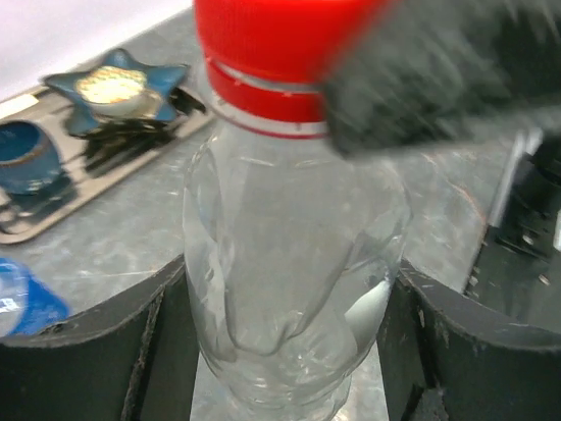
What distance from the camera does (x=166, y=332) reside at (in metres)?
0.099

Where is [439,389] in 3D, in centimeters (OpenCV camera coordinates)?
(3.2, 3.6, 8.0)

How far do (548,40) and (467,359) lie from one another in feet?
0.167

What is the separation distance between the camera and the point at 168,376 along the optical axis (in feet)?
0.331

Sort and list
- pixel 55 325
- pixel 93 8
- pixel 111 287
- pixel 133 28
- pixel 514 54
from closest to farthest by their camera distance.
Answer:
pixel 514 54, pixel 55 325, pixel 111 287, pixel 93 8, pixel 133 28

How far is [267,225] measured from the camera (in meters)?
0.078

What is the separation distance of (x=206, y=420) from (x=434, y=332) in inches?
13.37

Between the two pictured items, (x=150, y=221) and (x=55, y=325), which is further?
(x=150, y=221)

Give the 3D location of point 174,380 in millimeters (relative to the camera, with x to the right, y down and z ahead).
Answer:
(-27, 44, 106)

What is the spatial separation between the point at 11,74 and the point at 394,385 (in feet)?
2.455

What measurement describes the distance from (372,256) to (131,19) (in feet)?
2.818

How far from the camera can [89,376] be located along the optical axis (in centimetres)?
6.3

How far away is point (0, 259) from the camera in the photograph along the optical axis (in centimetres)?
25.9

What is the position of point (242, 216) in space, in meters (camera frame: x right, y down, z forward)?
(-0.008, 0.001, 0.080)

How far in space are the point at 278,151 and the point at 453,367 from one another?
0.051m

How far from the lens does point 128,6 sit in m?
0.765

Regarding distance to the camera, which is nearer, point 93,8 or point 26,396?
point 26,396

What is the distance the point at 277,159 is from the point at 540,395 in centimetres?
5.2

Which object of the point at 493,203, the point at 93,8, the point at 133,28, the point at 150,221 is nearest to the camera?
the point at 150,221

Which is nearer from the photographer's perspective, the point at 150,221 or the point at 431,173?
the point at 150,221

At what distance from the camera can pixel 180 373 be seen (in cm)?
11.1

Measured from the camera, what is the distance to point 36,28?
2.103 ft

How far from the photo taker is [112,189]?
52.8 centimetres
